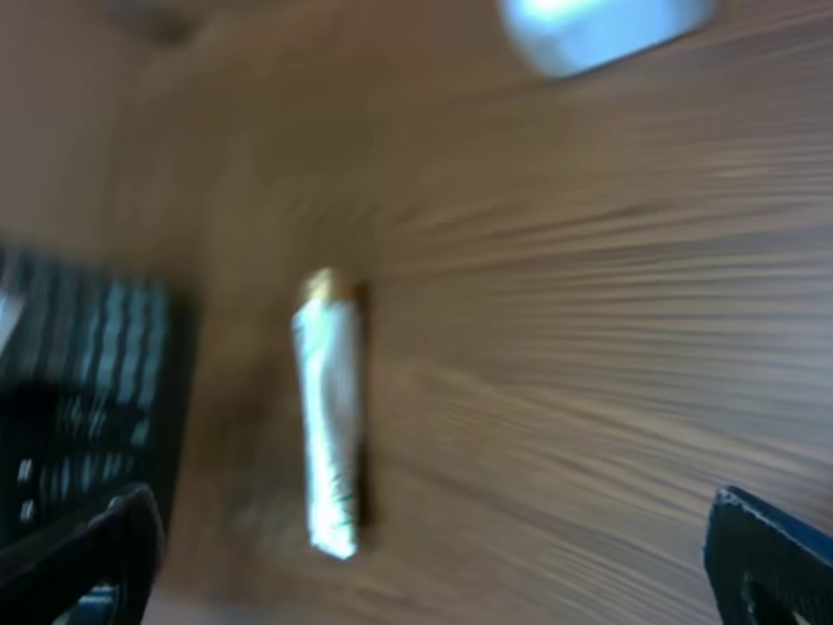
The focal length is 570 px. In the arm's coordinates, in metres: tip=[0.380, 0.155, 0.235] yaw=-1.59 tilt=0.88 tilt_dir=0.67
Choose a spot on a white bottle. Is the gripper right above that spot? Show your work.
White bottle: pixel (571, 35)
Going straight down, the gripper lands at: (728, 459)
Offset right in the picture ≈ -0.058 m
Offset up in the picture ≈ 0.255 m
Picture right, in the arm's axes = (cos(yaw), sin(yaw)) = (cos(-1.59), sin(-1.59)) = (-0.019, -1.000)
Picture up, in the arm's axes = (-sin(yaw), cos(yaw)) = (1.000, -0.019)
Move = offset right * picture right + offset up * picture up = -0.058 * (-0.019, -1.000) + 0.255 * (1.000, -0.019) = (0.256, 0.053) m
New position = tip + move = (0.380, 0.155) + (0.256, 0.053) = (0.636, 0.208) m
Length of the move = sqrt(0.256^2 + 0.053^2) = 0.261 m
Lined up (within 0.02 m)? 0.261 >= 0.02, so no
